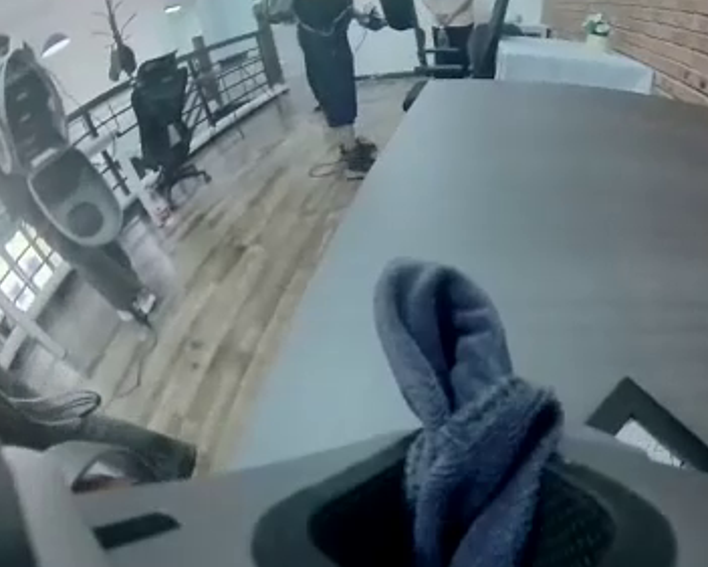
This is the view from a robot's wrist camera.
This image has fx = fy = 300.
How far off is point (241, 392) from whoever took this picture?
113.7 centimeters.
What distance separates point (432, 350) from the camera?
9.7 centimeters.
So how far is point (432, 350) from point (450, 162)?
28.8 centimeters.
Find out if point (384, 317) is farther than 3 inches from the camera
Yes.
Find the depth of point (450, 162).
32.1 centimeters.
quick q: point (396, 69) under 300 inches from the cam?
Yes.
